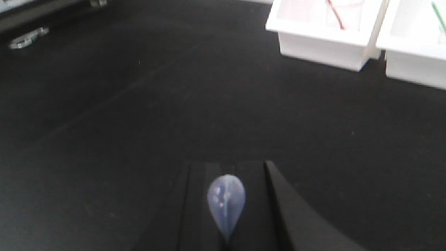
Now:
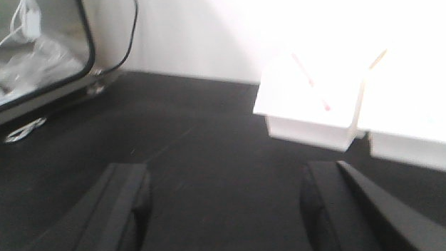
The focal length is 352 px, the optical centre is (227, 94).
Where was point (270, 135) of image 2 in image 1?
[281, 52]
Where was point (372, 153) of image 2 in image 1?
[387, 73]
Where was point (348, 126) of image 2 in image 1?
[364, 45]
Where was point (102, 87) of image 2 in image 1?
[105, 0]
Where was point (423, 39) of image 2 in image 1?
out of view
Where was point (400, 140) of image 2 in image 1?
[417, 59]
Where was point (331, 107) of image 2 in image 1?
[347, 26]
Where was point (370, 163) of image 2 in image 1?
[382, 83]
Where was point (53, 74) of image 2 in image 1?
out of view
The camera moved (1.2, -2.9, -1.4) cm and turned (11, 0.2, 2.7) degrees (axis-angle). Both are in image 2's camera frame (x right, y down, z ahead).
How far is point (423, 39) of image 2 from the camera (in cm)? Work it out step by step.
Match in image 1: out of view, so can't triangulate
Estimated depth ~ 58.9 cm
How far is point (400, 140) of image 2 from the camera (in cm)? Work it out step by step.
Match in image 1: (417, 59)
Lens distortion: small
With the camera's turn undone = (417, 59) rotated by (-11, -0.2, -2.7) degrees = (415, 118)
Parallax in y = 118 - 140 = -22 px
Pixels from centre = 118 - 94 = 24 px
Depth = (focal length * move down - pixels from centre * move ahead) / parallax = (352 * (-2.9) - 24 * (-1.4)) / (-22) = (-1020.8 - (-33.6)) / (-22) = -987.2 / (-22) = 44.9 cm
